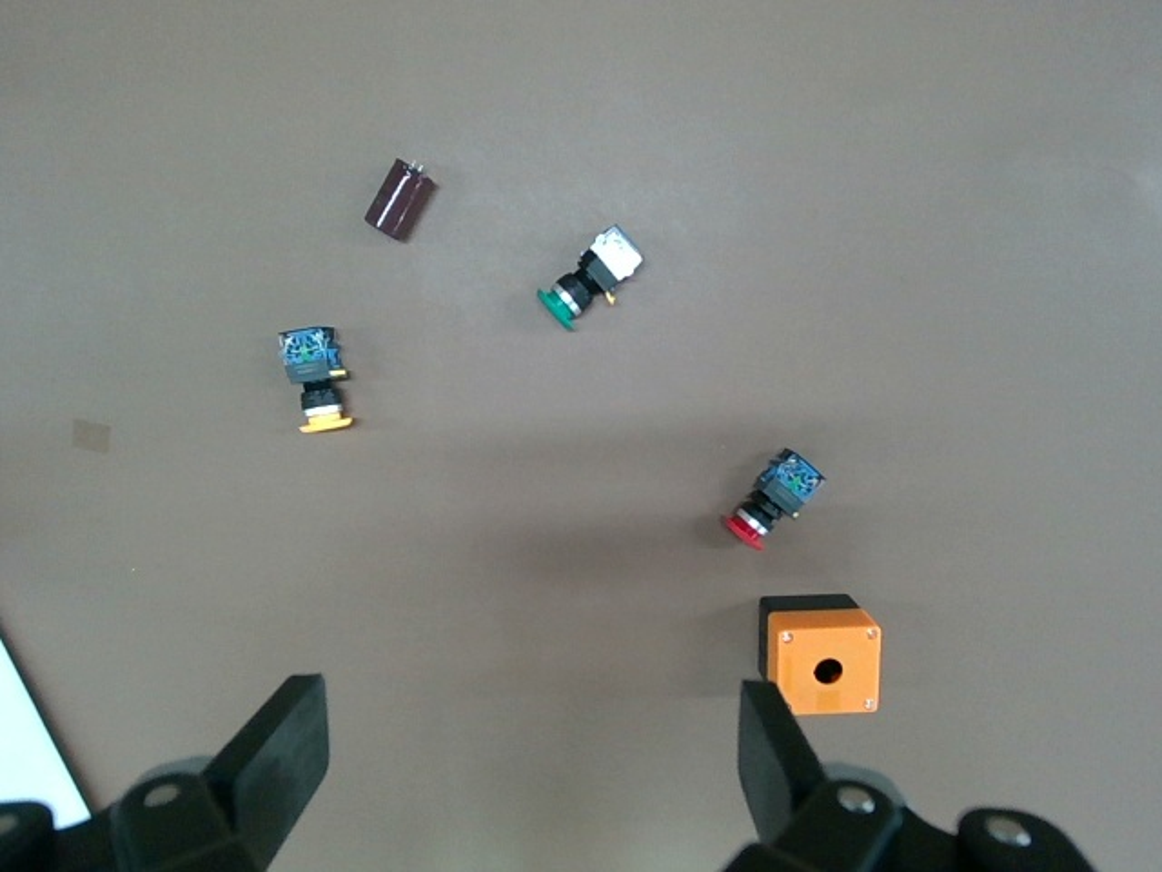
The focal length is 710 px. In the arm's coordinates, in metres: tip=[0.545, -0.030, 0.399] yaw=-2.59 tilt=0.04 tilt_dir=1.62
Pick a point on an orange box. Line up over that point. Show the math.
Orange box: pixel (821, 644)
Spot straight below the gripper: (576, 437)
Error right in the picture ≈ 0.182 m
Error up in the picture ≈ -0.149 m
Picture right, in the arm's axes = (cos(yaw), sin(yaw)) = (cos(-2.59), sin(-2.59)) = (-0.852, -0.524)
Picture up, in the arm's axes = (-sin(yaw), cos(yaw)) = (0.524, -0.852)
Move = error right × picture right + error up × picture up = 0.182 × (-0.852, -0.524) + (-0.149) × (0.524, -0.852) = (-0.233, 0.032) m
Goal = tip + move = (0.545, -0.030) + (-0.233, 0.032) = (0.312, 0.002) m
Distance to move = √((-0.233)² + 0.032²) = 0.235 m
Lined up already (within 0.02 m)? 0.235 ≥ 0.02, so no
